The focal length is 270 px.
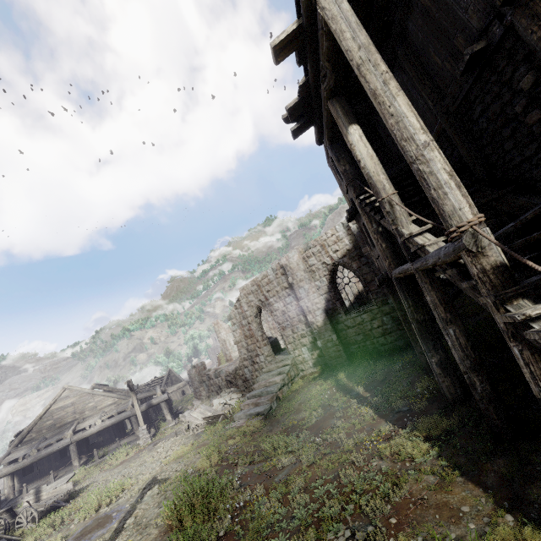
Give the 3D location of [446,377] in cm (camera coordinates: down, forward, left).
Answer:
(302, 763, -497)

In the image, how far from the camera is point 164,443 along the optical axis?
1755cm

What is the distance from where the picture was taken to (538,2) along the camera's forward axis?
3695 millimetres

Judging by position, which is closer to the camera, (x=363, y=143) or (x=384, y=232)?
(x=363, y=143)

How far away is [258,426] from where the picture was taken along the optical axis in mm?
13227

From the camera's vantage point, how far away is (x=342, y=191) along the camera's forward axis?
11141 mm

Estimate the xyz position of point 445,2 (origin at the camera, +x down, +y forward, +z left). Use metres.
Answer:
(-5.08, 5.12, -3.31)

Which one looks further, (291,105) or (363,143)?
(291,105)

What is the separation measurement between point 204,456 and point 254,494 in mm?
6015

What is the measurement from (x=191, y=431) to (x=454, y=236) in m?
18.0

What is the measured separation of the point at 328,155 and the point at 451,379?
349 inches

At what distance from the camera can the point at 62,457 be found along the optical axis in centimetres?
2286

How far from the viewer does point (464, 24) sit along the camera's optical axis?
16.3 feet

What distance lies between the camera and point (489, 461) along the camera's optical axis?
4.95 metres

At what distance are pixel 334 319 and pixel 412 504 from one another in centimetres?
1157

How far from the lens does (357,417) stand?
9914 mm

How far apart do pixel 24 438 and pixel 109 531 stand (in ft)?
64.3

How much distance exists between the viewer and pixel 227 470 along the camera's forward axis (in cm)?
945

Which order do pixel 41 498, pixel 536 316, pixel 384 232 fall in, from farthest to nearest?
1. pixel 41 498
2. pixel 384 232
3. pixel 536 316

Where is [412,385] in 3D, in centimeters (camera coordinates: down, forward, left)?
(427, 1000, -523)

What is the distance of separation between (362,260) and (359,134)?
922 cm

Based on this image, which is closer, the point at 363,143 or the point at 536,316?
the point at 536,316

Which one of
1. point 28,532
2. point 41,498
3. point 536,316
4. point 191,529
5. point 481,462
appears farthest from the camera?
point 41,498
